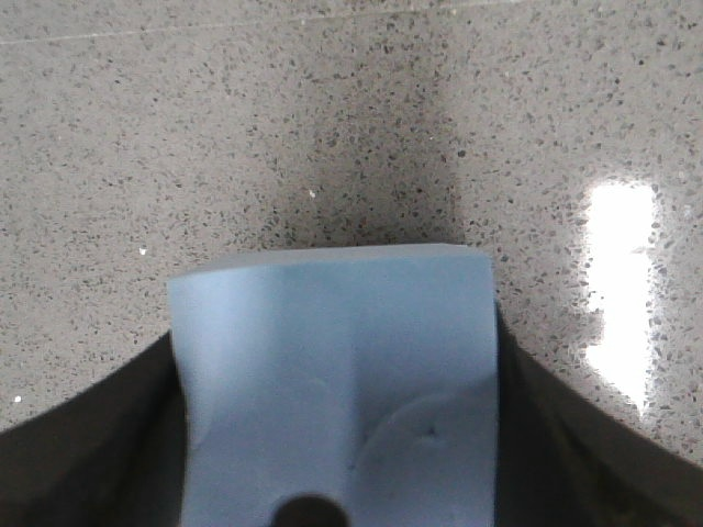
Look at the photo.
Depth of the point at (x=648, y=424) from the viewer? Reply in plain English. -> I'd say 20.4 centimetres.
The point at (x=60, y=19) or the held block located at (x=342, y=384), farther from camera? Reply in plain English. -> The point at (x=60, y=19).
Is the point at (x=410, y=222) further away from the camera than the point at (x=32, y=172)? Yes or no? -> No
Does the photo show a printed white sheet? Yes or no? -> No
